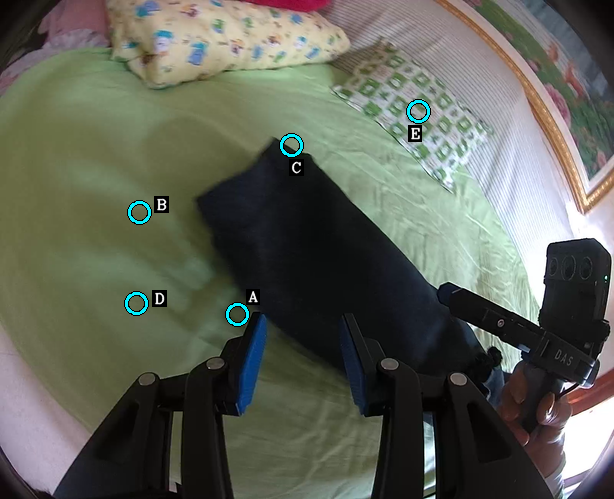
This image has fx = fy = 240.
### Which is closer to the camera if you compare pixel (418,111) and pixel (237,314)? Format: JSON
{"answer": "pixel (237,314)"}

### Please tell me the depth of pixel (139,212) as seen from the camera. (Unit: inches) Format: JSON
{"answer_in": 5.4}

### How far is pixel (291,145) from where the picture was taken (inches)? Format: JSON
{"answer_in": 10.4}

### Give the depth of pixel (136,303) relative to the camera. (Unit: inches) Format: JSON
{"answer_in": 4.5}

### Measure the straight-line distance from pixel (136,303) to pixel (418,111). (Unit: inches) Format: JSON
{"answer_in": 22.3}

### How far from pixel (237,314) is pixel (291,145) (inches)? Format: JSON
{"answer_in": 8.4}

